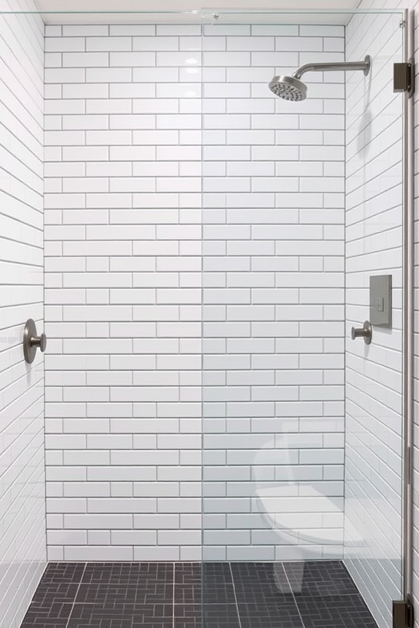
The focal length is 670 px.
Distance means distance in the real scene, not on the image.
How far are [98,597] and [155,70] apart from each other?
2315mm

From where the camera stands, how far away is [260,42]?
2.00 meters

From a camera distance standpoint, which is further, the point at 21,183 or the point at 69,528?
the point at 69,528

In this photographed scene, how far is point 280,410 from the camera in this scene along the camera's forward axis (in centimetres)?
204

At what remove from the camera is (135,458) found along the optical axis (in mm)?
3078

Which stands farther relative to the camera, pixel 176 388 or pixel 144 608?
pixel 176 388

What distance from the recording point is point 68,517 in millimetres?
3047

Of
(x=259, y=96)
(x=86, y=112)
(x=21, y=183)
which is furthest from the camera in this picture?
(x=86, y=112)

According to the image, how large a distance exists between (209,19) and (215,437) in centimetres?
127

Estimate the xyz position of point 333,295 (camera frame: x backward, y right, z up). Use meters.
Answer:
(-2.05, 0.38, 0.06)

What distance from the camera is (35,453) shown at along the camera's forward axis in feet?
9.23

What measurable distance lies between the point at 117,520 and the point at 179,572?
0.37m

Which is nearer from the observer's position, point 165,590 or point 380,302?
point 380,302

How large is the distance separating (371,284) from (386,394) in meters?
0.35

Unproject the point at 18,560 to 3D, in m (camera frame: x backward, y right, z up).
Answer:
(-2.46, -0.72, -0.92)

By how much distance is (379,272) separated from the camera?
2093mm

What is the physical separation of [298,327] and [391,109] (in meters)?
0.73

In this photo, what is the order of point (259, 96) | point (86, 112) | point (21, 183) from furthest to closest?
1. point (86, 112)
2. point (21, 183)
3. point (259, 96)

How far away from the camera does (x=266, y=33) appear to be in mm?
1997

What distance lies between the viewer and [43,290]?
3.01 metres

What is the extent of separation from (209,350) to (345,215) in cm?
58

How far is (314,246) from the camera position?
2037mm

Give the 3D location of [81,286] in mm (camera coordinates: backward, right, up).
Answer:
(-3053, -588, 128)
